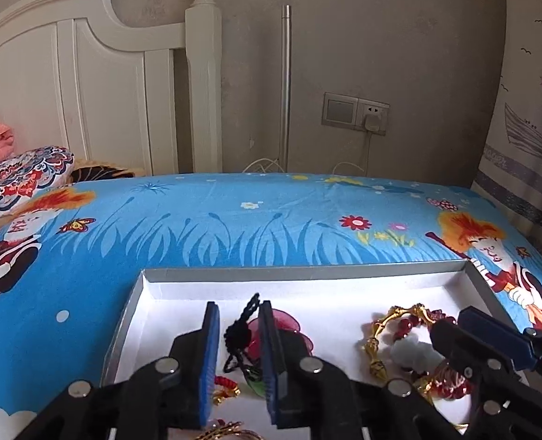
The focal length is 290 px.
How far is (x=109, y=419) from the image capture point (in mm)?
51

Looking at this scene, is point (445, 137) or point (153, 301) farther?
point (445, 137)

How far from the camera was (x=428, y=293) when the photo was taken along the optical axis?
0.745 ft

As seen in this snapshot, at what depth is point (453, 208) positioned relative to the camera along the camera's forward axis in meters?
0.405

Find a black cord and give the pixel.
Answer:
(240,325)

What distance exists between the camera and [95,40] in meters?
0.579

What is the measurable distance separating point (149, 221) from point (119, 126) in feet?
1.882

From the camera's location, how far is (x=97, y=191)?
344 mm

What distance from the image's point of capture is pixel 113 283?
218 millimetres

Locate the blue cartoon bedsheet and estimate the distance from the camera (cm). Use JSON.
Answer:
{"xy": [194, 223], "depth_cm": 30.7}

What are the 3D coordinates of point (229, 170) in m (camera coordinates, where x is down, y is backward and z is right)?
(-0.141, -0.802, -0.116)

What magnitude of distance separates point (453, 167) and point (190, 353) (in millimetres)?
878

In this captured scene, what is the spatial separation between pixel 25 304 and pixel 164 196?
211 millimetres

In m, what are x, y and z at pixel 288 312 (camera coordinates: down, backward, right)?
(0.066, -0.200, 0.013)

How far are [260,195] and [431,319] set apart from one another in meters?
0.250

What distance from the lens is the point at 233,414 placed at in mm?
135

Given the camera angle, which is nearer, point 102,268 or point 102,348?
point 102,348

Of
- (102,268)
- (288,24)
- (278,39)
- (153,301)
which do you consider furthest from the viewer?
(278,39)

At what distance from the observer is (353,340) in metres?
0.184
